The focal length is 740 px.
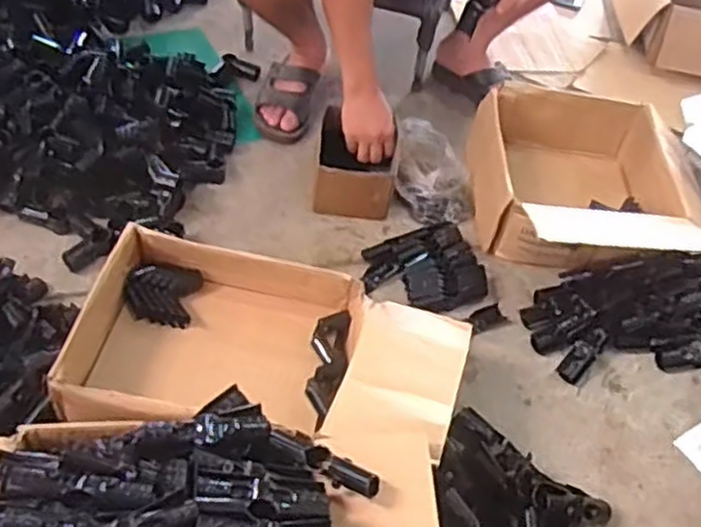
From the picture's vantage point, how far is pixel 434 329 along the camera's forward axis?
0.97 metres

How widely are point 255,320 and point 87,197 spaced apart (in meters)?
0.36

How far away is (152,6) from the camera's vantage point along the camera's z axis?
5.185 feet

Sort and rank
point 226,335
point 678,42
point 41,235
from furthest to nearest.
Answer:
point 678,42, point 41,235, point 226,335

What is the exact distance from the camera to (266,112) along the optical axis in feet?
4.59

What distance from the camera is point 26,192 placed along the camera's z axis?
3.709 feet

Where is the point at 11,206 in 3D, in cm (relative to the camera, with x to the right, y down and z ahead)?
(-51.7, -8.6, 112.5)

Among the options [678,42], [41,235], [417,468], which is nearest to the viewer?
[417,468]

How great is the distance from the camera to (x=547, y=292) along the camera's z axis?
1.18 metres

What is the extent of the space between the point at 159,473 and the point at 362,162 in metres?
0.73

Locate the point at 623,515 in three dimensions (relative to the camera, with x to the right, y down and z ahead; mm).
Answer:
(351, 324, 957)

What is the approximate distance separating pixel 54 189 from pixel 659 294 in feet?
3.08

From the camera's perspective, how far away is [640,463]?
101.4 cm

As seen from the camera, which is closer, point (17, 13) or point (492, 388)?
point (492, 388)

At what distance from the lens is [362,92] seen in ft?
4.12

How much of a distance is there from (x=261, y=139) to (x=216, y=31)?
1.252 ft

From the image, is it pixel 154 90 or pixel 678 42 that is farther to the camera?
pixel 678 42

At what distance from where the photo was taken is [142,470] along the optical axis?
726mm

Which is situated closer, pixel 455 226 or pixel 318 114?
pixel 455 226

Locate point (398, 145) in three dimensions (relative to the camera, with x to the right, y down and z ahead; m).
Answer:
(0.086, -0.212, 1.347)

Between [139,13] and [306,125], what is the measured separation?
18.98 inches

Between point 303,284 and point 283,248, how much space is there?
0.19 meters

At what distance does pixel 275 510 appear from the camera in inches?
27.50
